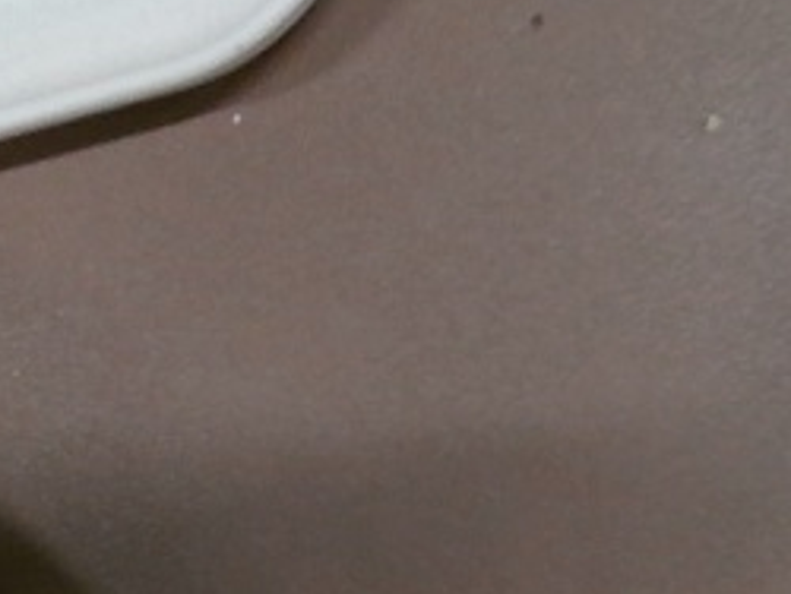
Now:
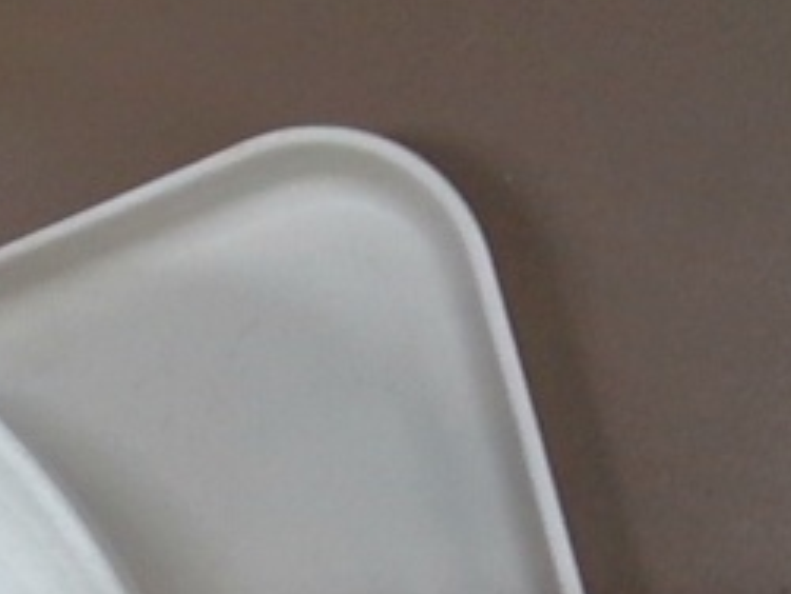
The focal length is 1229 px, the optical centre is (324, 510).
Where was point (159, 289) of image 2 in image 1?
out of view
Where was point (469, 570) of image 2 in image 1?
out of view
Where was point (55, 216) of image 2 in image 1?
out of view
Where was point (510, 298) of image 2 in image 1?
out of view
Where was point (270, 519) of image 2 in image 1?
out of view
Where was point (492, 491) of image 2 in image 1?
out of view
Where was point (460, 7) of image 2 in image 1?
out of view
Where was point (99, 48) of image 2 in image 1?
out of view
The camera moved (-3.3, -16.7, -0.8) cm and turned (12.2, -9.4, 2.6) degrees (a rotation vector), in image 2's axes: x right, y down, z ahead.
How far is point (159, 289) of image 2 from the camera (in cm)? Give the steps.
In image 1: out of view, so can't triangulate
Estimated depth ≈ 22.6 cm
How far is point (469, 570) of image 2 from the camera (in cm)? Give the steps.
In image 1: out of view, so can't triangulate
Estimated depth ≈ 20.1 cm
